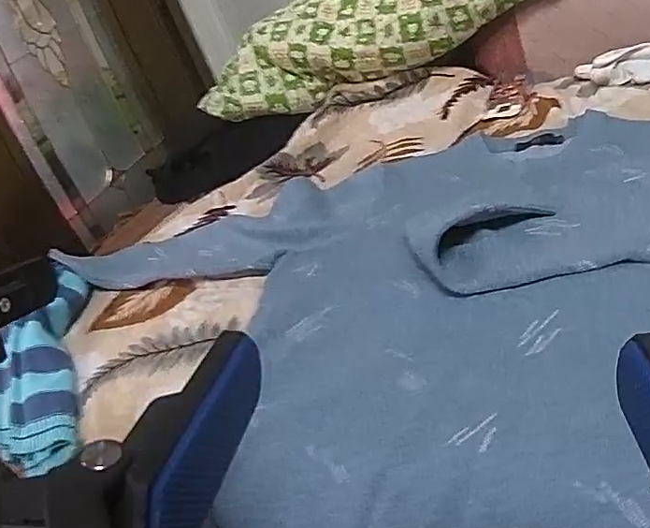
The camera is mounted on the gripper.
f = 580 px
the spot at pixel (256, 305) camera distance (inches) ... 25
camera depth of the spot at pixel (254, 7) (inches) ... 58
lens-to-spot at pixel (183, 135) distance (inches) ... 41
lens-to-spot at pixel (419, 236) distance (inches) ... 22
